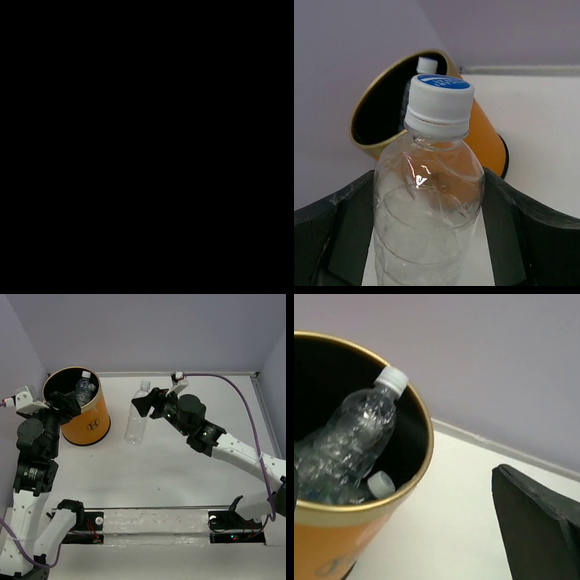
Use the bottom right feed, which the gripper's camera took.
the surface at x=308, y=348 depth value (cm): 38.7
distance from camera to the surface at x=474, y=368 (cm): 71.5
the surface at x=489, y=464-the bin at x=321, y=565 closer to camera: bin at x=321, y=565
